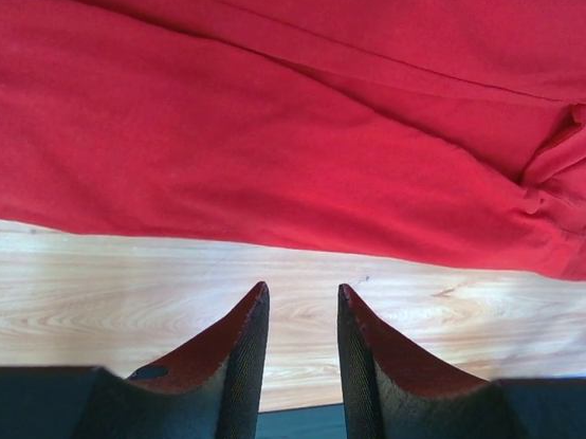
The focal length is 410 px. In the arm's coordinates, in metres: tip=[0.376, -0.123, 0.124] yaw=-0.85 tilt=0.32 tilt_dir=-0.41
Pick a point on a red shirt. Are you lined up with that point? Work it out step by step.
Red shirt: pixel (278, 138)
Going straight down, the gripper lands at: (248, 146)
Error right in the picture ≈ 0.017 m
Error up in the picture ≈ 0.003 m
Picture right, in the arm's axes = (cos(yaw), sin(yaw)) = (cos(-0.85), sin(-0.85)) = (0.660, -0.751)
Picture up, in the arm's axes = (-sin(yaw), cos(yaw)) = (0.751, 0.660)
Move = error right × picture right + error up × picture up = 0.017 × (0.660, -0.751) + 0.003 × (0.751, 0.660) = (0.013, -0.011) m
Goal = tip + move = (0.376, -0.123) + (0.013, -0.011) = (0.389, -0.134) m
Distance to move = √(0.013² + (-0.011)²) = 0.017 m
Lined up (within 0.02 m)? 0.017 < 0.02, so yes
